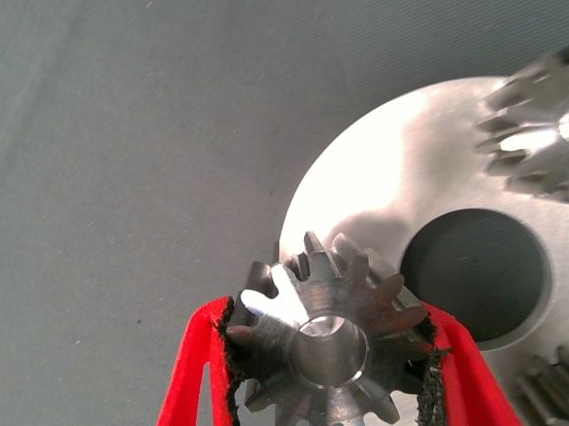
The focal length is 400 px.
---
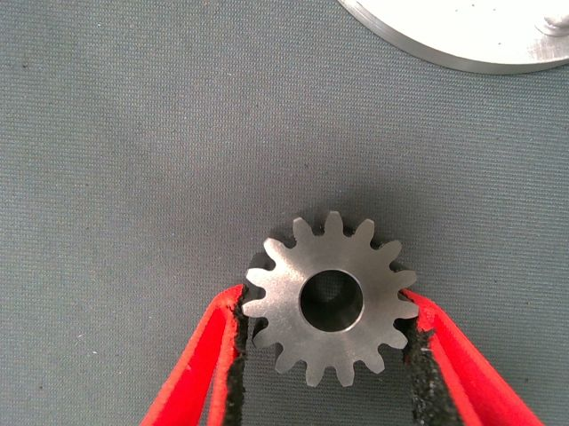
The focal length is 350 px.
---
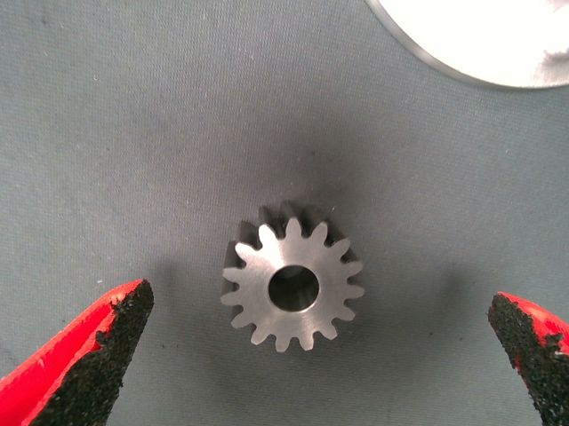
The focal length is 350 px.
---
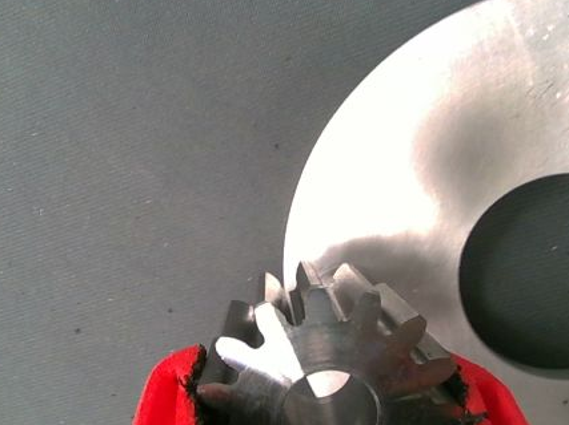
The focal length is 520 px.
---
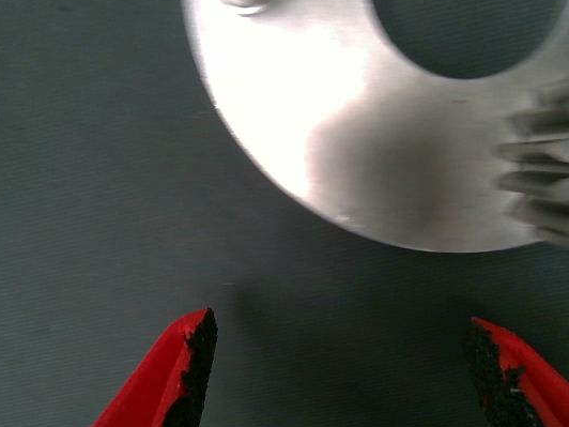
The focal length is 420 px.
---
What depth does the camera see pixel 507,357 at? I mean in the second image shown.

10.4 centimeters

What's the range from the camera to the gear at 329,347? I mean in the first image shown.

8.4 centimeters

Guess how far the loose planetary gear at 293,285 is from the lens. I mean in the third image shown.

10.6 centimeters

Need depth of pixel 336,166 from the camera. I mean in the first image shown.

13.8 centimeters

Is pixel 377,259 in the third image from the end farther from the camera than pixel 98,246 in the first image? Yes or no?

no

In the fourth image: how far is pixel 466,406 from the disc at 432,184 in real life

5.8 centimeters

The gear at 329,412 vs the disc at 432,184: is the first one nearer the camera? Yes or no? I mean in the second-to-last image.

yes

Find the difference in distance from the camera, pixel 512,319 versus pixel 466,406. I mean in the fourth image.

5.2 centimeters

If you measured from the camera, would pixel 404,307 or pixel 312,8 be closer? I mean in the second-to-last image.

pixel 404,307

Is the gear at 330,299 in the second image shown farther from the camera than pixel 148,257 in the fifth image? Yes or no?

no

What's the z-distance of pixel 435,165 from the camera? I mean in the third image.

11.6 centimeters

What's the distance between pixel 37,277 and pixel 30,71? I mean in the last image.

5.5 centimeters

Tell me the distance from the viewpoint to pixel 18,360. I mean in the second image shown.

9.8 centimeters

